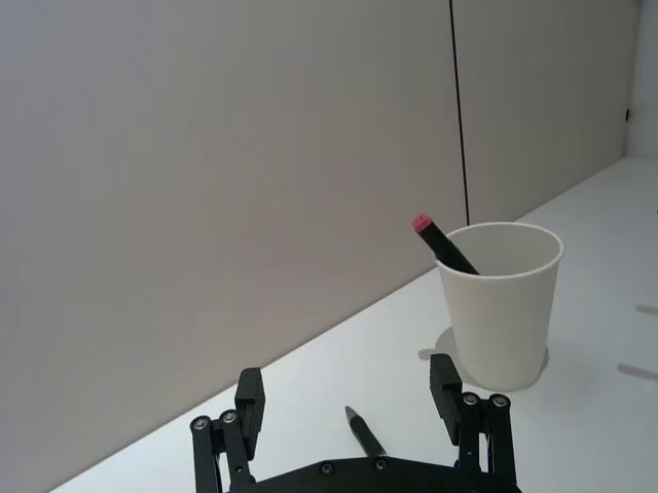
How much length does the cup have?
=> Approx. 13.0 cm
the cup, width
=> Approx. 7.0 cm
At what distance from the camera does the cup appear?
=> Approx. 27.0 cm
